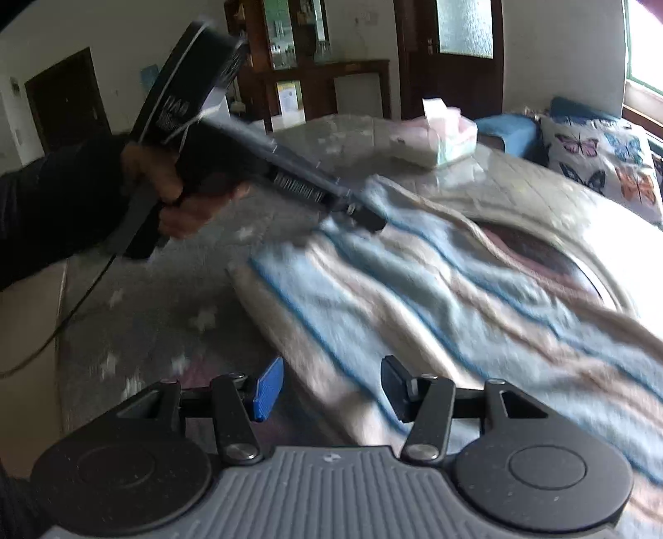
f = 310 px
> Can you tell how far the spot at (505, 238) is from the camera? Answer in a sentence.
The range from the camera to the spot at (505, 238) is 27.7 centimeters.
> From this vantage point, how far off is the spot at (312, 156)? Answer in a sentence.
The z-distance from the camera to the spot at (312, 156) is 47.9 centimeters.
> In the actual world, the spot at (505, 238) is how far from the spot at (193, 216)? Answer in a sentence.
The distance of the spot at (505, 238) from the spot at (193, 216) is about 28.7 centimeters.
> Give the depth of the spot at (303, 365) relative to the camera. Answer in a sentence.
Relative to the camera, the spot at (303, 365) sits at a depth of 18.8 centimeters.
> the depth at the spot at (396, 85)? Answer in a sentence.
The distance from the camera to the spot at (396, 85) is 204.7 centimeters.
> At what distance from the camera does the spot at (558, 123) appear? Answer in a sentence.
Along the camera's viewing axis, the spot at (558, 123) is 101.5 centimeters out.
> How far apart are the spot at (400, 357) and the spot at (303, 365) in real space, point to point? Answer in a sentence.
In the real scene, the spot at (400, 357) and the spot at (303, 365) are separated by 6.1 centimeters, point to point.
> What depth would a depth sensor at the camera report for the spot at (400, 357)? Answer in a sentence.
Relative to the camera, the spot at (400, 357) sits at a depth of 18.6 centimeters.
